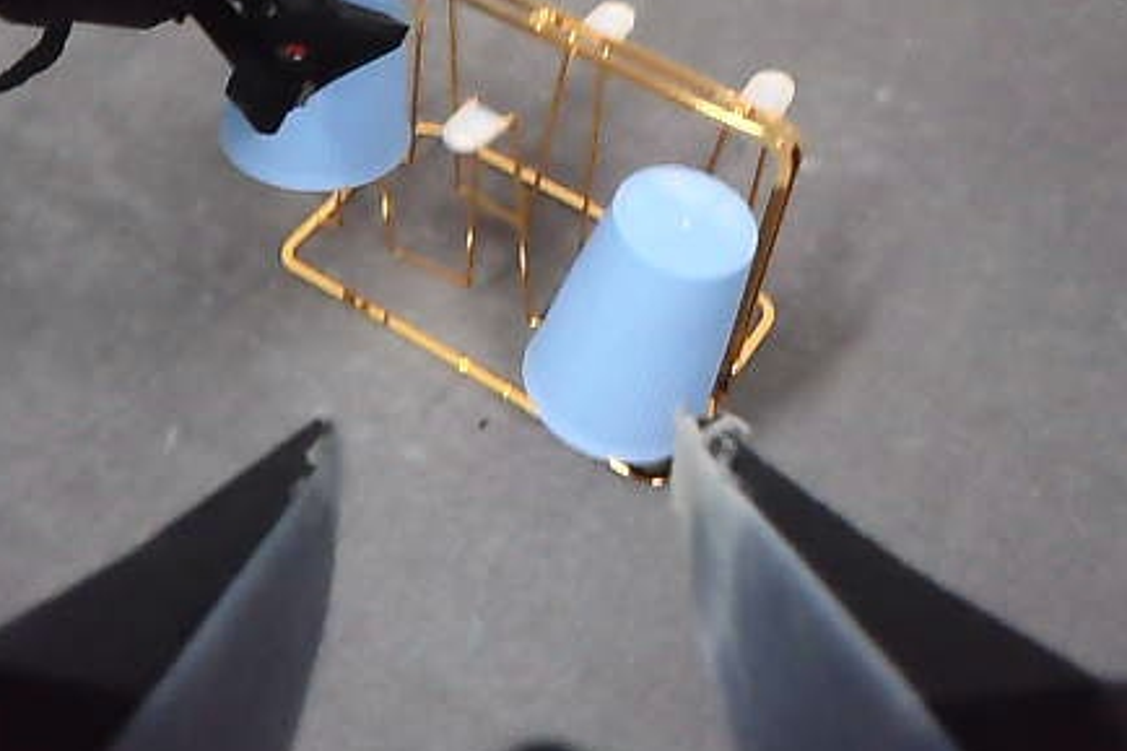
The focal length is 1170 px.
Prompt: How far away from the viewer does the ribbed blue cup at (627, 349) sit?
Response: 44.3 centimeters

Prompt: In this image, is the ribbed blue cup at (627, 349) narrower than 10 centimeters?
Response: yes

